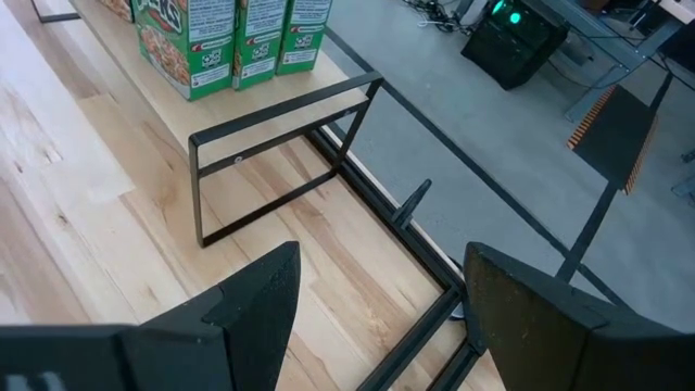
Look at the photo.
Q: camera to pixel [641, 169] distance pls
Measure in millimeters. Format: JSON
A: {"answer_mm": 2508}
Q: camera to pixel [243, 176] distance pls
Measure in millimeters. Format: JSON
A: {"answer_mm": 447}
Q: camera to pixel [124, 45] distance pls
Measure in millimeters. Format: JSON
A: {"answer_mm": 312}
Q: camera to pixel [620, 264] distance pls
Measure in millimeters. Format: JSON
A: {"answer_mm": 1876}
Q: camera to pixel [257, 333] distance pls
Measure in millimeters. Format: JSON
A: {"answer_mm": 73}
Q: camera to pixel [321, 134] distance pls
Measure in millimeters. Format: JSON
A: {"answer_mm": 510}
